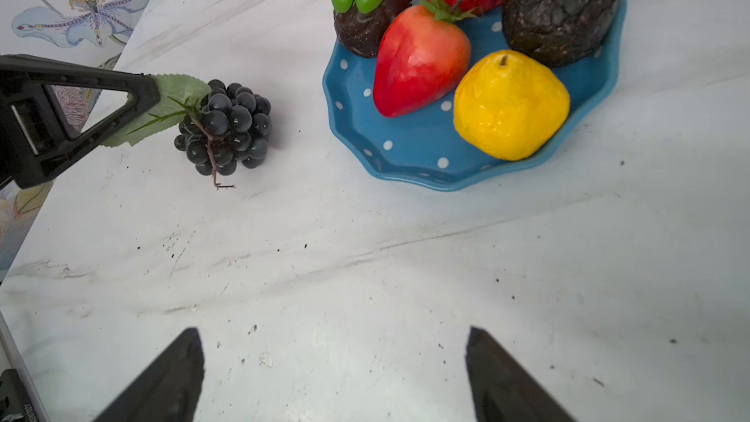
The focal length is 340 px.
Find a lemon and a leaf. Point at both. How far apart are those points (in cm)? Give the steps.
Lemon: pixel (510, 94), depth ≈ 17.0 cm
Leaf: pixel (181, 88), depth ≈ 22.0 cm
Offset across the image ≈ 18.8 cm
Depth offset = 22.0 − 17.0 = 5.0 cm
Total distance = √(offset across the image² + depth offset²) = √(18.8² + 5.0²) = 19.5 cm
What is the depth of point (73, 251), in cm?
44.8
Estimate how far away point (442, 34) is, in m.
0.206
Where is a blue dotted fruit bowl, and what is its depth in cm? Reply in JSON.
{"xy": [412, 148], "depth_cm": 24.3}
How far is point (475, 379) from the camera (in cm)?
9.1
